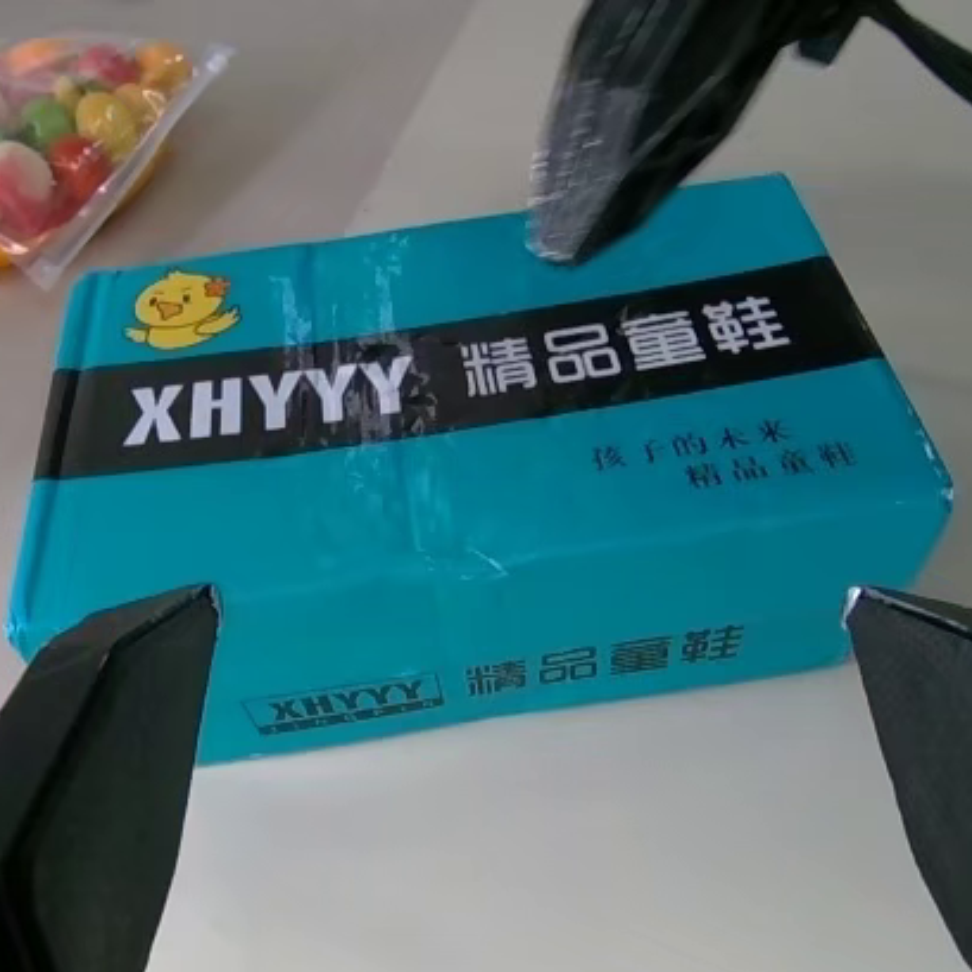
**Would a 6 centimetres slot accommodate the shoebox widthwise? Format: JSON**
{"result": false}

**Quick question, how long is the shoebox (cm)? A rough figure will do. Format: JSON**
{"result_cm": 20}

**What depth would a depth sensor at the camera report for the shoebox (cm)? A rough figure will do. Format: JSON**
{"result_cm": 20}

